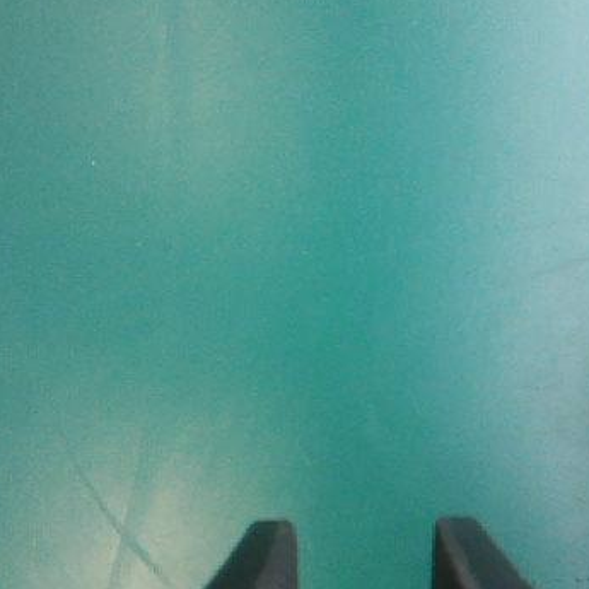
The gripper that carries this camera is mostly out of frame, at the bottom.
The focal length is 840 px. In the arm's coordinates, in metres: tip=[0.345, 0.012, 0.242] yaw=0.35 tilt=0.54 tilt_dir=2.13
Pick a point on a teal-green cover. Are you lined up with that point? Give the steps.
Teal-green cover: at (335, 246)
Spot straight below the gripper: (426, 532)
Offset right in the picture ≈ -0.028 m
Offset up in the picture ≈ 0.096 m
Picture right, in the arm's axes = (cos(yaw), sin(yaw)) = (cos(0.35), sin(0.35)) = (0.939, 0.343)
Picture up, in the arm's axes = (-sin(yaw), cos(yaw)) = (-0.343, 0.939)
Move = offset right × picture right + offset up × picture up = -0.028 × (0.939, 0.343) + 0.096 × (-0.343, 0.939) = (-0.059, 0.081) m
Goal = tip + move = (0.345, 0.012) + (-0.059, 0.081) = (0.286, 0.093) m
Length of the move = √((-0.059)² + 0.081²) = 0.100 m
Lined up (within 0.02 m)? 0.100 ≥ 0.02, so no
